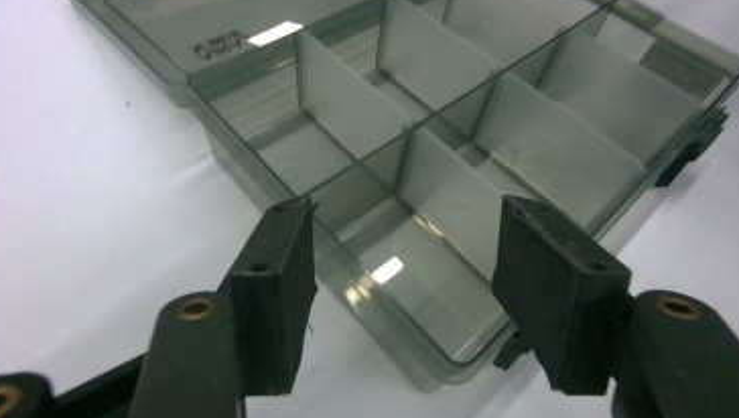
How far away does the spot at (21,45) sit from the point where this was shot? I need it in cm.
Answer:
21.1 cm.
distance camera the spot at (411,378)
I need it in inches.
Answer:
5.7 in.
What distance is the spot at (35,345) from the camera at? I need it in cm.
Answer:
13.8 cm.
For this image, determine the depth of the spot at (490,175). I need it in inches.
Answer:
7.5 in.
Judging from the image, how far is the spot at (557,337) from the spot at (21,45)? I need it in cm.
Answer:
26.3 cm.
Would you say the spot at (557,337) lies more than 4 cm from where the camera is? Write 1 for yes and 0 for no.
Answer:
1
